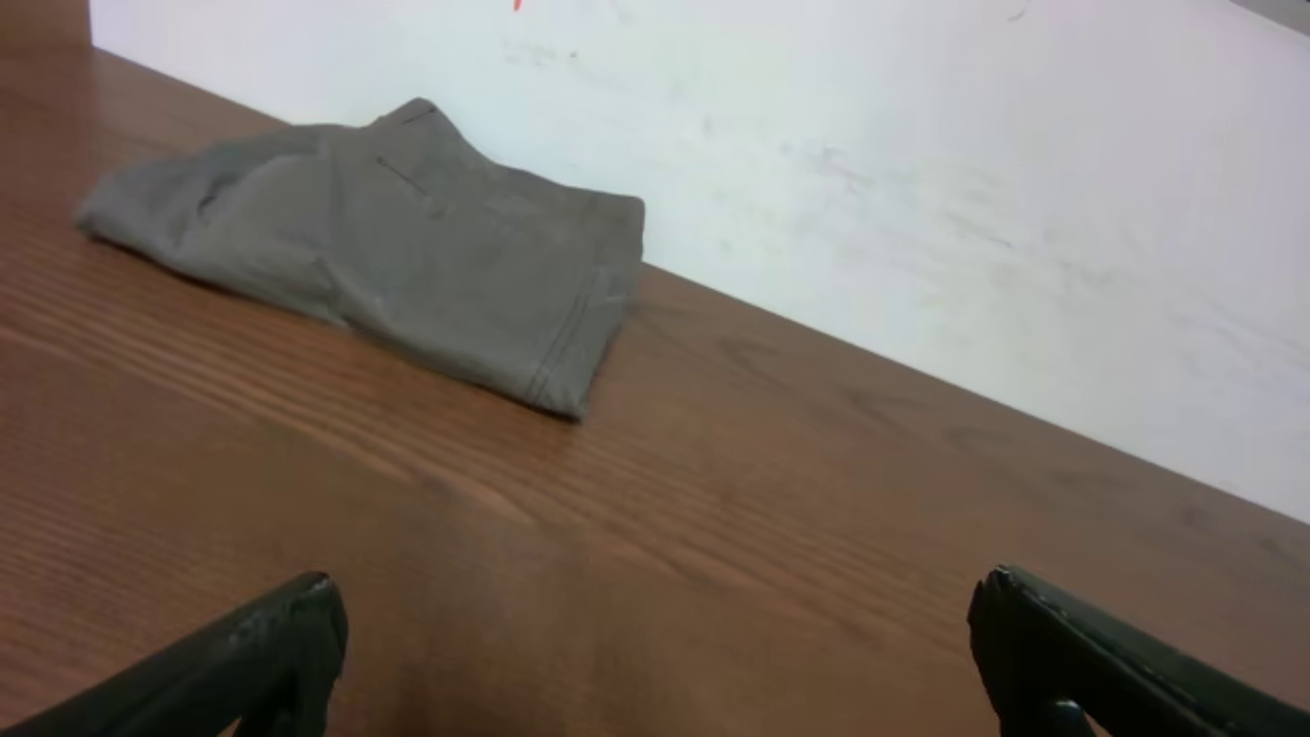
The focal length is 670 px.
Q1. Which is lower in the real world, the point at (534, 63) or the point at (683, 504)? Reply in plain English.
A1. Of the point at (534, 63) and the point at (683, 504), the point at (683, 504) is lower.

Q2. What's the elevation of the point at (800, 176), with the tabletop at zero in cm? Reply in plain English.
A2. Relative to the tabletop, the height of the point at (800, 176) is 12.5 cm.

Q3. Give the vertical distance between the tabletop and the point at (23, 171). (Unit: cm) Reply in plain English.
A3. Measured up from the tabletop, the point at (23, 171) is at 0.0 cm.

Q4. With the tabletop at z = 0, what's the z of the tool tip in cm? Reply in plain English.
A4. To bring its tips level with the tabletop, the hand must descend 16.4 cm.

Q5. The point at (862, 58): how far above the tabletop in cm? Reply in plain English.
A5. The point at (862, 58) is 22.3 cm above the tabletop.

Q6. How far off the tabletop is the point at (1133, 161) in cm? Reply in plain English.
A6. Measured up from the tabletop, the point at (1133, 161) is at 23.5 cm.

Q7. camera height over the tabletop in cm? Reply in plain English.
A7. The lens's height over the tabletop is 23.9 cm.

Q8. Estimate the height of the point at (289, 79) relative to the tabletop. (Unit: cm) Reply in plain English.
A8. The point at (289, 79) is 3.8 cm above the tabletop.

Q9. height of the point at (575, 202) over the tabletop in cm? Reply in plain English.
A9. Measured up from the tabletop, the point at (575, 202) is at 5.2 cm.

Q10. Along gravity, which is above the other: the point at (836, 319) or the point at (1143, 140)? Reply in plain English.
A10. Of the point at (836, 319) and the point at (1143, 140), the point at (1143, 140) is higher.

